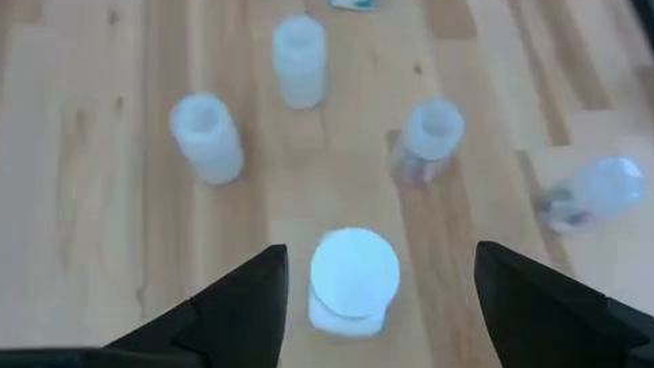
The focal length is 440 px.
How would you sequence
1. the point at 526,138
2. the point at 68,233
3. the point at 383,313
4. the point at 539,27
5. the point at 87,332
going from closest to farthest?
the point at 383,313
the point at 87,332
the point at 68,233
the point at 526,138
the point at 539,27

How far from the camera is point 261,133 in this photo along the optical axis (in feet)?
0.995

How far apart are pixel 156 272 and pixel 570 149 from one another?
293 millimetres

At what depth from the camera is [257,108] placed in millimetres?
310

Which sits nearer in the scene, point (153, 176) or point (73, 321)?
point (73, 321)

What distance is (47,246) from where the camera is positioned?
10.56 inches

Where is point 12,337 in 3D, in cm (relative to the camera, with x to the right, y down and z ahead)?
(-17.7, 8.6, 24.9)

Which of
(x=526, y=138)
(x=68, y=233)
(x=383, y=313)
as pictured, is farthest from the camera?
(x=526, y=138)

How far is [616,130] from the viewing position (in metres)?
0.317

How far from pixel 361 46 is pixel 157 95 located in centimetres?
15.3

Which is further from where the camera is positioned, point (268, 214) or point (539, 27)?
point (539, 27)

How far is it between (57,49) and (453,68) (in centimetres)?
29.1

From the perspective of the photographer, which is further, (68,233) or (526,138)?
(526,138)

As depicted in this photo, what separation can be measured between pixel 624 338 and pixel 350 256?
13.5cm

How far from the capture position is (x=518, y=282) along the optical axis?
0.271ft

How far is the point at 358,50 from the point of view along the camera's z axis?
0.333 metres

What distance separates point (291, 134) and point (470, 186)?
128 millimetres

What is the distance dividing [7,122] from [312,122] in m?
0.204

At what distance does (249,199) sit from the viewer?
285 mm

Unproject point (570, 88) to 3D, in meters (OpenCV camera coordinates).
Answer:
(0.188, -0.073, 0.329)

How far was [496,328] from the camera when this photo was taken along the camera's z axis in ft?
0.304

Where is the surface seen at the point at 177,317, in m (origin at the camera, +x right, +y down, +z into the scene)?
(-0.023, 0.021, 0.069)

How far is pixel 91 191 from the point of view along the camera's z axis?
0.927ft
